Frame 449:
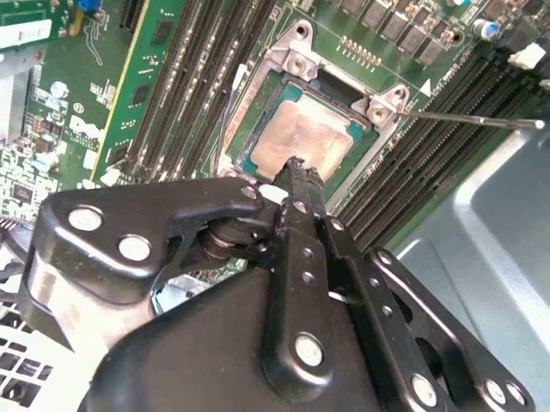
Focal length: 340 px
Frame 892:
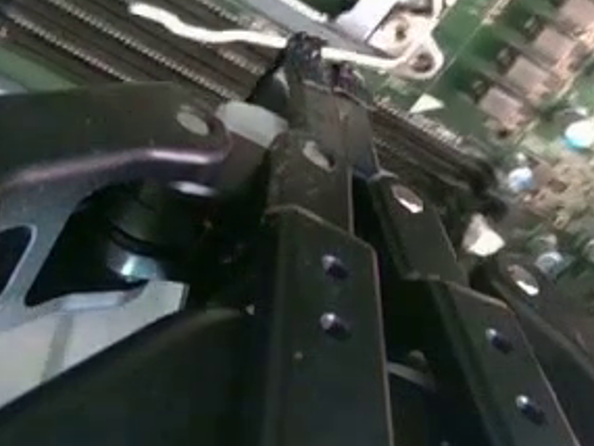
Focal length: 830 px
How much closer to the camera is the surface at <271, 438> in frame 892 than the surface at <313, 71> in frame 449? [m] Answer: 0.092
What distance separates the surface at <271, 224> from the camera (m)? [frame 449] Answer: 0.111
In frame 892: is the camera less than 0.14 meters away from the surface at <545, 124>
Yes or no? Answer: No
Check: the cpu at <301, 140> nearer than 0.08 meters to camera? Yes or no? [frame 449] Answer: No
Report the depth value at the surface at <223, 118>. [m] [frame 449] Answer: 0.175
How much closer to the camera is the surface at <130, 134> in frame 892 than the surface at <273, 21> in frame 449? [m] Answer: 0.050
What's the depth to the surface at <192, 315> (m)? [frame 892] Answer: 0.086
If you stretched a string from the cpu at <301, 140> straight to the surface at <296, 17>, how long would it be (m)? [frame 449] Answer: 0.055
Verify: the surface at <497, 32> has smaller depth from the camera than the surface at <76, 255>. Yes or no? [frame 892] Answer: No
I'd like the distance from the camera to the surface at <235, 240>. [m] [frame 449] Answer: 0.108
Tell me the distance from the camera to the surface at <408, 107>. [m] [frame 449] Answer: 0.169
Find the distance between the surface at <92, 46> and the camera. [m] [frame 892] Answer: 0.209
